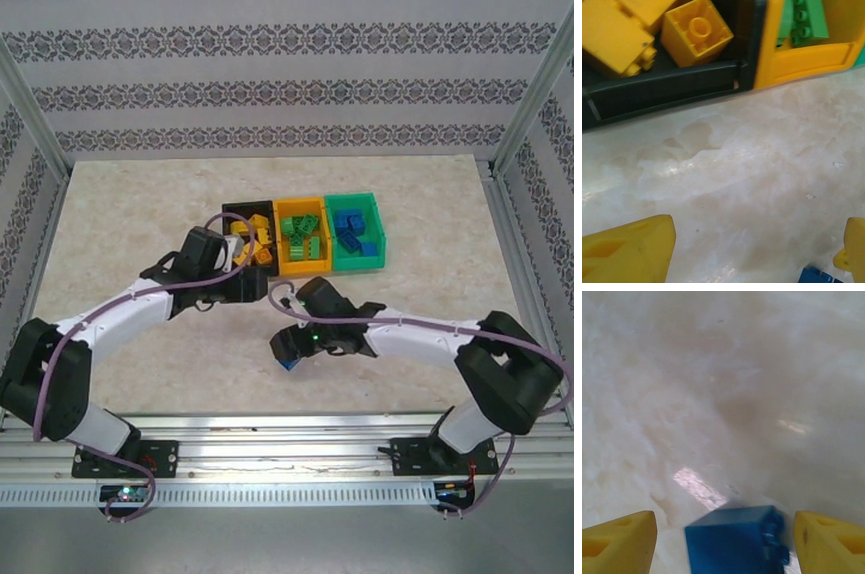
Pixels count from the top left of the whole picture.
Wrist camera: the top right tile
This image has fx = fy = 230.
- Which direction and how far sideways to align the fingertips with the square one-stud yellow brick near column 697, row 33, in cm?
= 4.2 to the left
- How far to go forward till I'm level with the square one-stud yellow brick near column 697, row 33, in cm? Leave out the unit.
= 10.1
